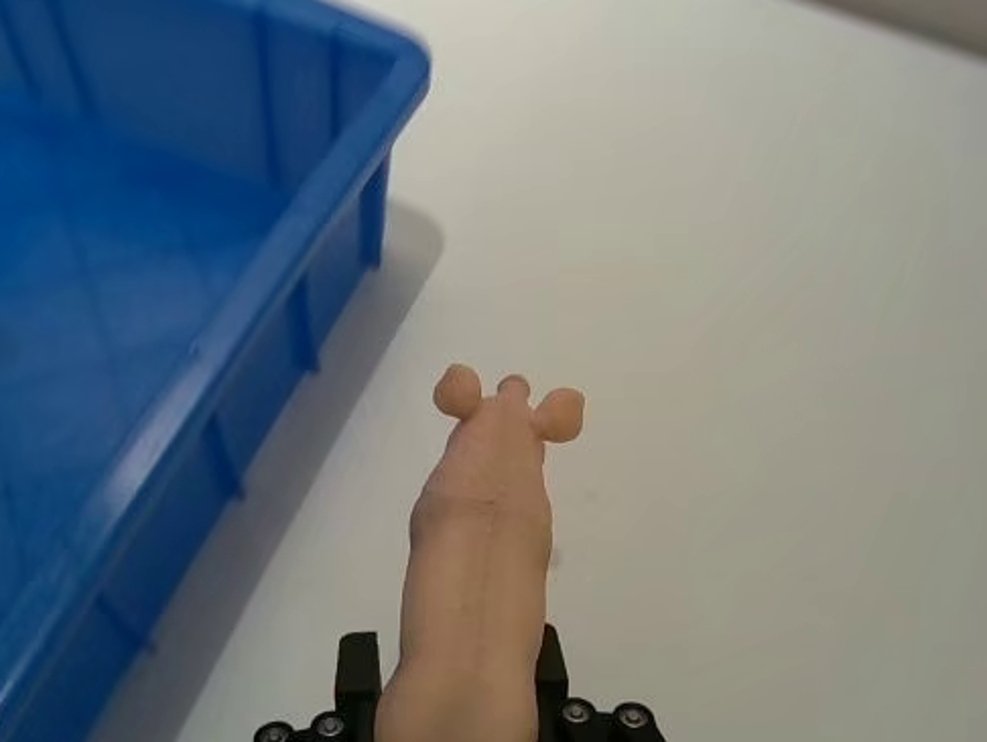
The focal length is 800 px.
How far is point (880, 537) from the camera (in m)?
0.243
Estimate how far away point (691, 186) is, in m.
0.308
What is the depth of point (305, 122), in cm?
24.9
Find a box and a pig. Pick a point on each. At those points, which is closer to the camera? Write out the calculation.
Box: pixel (390, 68), depth ≈ 22.0 cm
Pig: pixel (470, 553), depth ≈ 15.2 cm
Compare the depths: 15.2 < 22.0
Answer: pig
